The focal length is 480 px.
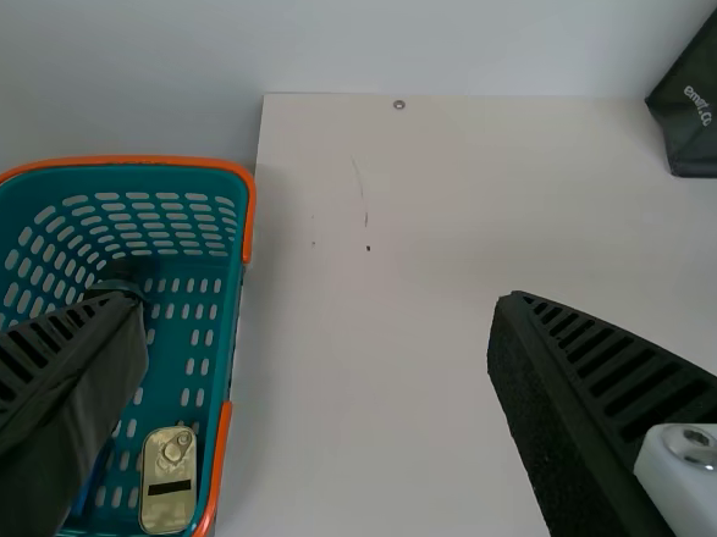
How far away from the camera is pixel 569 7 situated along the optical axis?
19.67 inches

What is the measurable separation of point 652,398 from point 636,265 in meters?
0.489

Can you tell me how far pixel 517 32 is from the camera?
525 millimetres

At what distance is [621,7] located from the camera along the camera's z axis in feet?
1.640

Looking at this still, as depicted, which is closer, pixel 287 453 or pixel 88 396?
pixel 88 396

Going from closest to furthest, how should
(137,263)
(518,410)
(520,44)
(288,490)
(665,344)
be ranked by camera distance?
(518,410) < (288,490) < (665,344) < (520,44) < (137,263)

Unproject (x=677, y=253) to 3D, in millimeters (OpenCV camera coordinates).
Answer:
(339, -16, 507)

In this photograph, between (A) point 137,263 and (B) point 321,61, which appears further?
(A) point 137,263

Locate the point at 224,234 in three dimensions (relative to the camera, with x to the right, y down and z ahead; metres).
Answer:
(-0.166, -0.042, 0.586)

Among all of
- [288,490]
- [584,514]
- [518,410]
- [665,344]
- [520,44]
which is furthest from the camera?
[520,44]

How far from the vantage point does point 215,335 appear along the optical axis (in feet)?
1.962

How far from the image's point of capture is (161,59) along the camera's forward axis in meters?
0.551

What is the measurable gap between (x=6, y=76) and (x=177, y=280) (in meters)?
0.321

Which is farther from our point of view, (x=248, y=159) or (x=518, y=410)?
(x=248, y=159)

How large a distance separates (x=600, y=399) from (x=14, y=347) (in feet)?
0.339

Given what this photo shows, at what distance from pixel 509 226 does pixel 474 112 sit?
16.6cm

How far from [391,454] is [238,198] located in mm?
290

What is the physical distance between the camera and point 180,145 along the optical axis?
0.681m

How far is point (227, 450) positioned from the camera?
0.412 meters

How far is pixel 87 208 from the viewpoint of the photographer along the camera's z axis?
540mm

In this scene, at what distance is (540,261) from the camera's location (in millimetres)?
500

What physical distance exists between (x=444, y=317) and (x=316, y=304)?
0.413 ft

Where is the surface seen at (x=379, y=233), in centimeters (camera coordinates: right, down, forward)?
(2.2, -3.7, 51.1)
